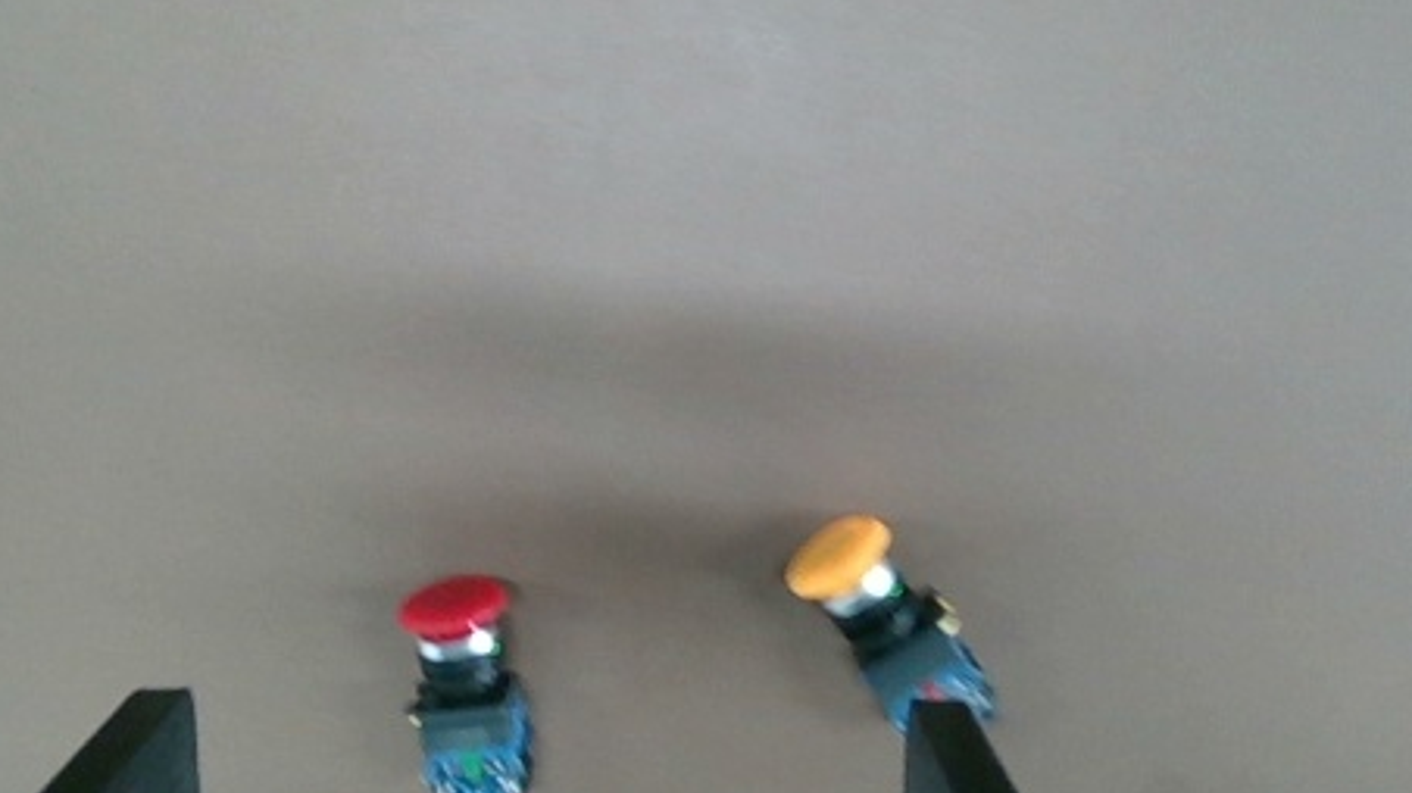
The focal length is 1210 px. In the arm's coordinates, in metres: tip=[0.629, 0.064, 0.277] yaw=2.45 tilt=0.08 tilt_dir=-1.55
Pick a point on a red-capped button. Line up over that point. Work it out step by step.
Red-capped button: at (463, 604)
Where the gripper would land: (644, 411)
Gap right in the image ≈ -0.064 m
Gap up in the image ≈ -0.066 m
Image right, in the arm's axes = (cos(yaw), sin(yaw)) = (cos(2.45), sin(2.45)) = (-0.770, 0.638)
Image up, in the arm's axes = (-sin(yaw), cos(yaw)) = (-0.638, -0.770)
Move = gap right * image right + gap up * image up = -0.064 * (-0.770, 0.638) + (-0.066) * (-0.638, -0.770) = (0.091, 0.010) m
New position = tip + move = (0.629, 0.064) + (0.091, 0.010) = (0.720, 0.074) m
Length of the move = sqrt(0.091^2 + 0.010^2) = 0.092 m
Lined up before the move (within 0.02 m)? 0.092 >= 0.02, so no
